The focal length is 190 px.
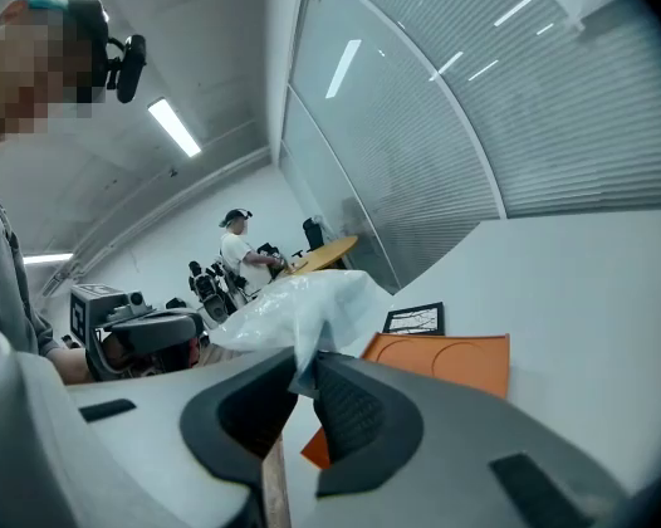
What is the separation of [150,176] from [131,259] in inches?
73.08

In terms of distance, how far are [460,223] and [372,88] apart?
0.847 metres

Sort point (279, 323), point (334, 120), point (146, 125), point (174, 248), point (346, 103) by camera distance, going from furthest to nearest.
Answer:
1. point (174, 248)
2. point (146, 125)
3. point (334, 120)
4. point (346, 103)
5. point (279, 323)

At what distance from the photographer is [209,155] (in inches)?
111.88

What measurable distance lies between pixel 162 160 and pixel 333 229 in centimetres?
349.2

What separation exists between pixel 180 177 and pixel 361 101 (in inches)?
148.20

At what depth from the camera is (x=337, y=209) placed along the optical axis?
7.037ft

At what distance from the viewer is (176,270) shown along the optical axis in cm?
314.5

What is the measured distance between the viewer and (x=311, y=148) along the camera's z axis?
5.931ft

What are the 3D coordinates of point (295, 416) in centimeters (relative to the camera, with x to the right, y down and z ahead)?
(-6.7, 34.2, 35.5)

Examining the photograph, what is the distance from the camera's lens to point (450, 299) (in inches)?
18.42

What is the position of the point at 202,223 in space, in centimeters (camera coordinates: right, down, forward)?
(-253.3, -81.4, 322.2)

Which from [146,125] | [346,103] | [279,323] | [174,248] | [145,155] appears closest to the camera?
[279,323]

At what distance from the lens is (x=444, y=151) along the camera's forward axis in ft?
2.409

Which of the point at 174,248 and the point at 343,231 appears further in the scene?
the point at 174,248

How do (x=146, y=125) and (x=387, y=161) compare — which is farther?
(x=146, y=125)

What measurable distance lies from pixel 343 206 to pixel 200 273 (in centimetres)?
267.6

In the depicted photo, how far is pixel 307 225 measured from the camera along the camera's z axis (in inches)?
131.03

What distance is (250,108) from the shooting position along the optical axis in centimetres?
264.4

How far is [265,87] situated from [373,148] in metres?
1.768

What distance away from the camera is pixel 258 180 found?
11.342 ft

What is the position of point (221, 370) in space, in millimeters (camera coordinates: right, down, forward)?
(-44, 45, 65)

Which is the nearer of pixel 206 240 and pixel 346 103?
pixel 346 103
